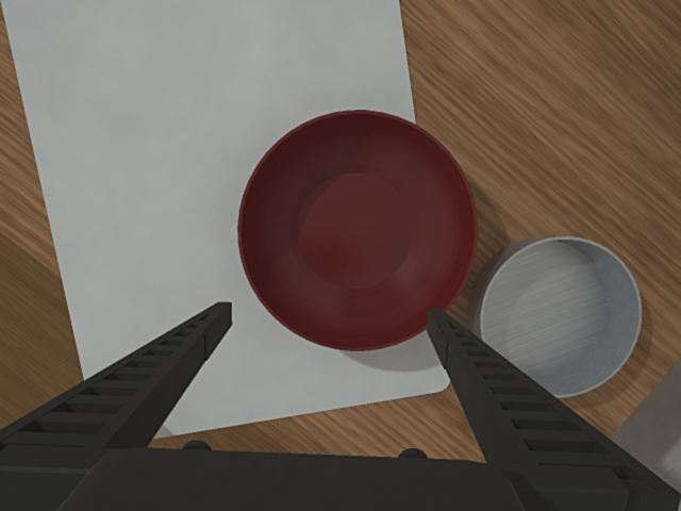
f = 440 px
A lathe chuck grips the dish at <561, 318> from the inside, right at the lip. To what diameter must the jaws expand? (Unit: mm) 113 millimeters.
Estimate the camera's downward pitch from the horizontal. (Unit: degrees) 84°.
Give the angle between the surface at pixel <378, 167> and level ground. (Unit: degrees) 38°.
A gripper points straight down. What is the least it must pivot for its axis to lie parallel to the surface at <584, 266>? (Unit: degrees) 90°.
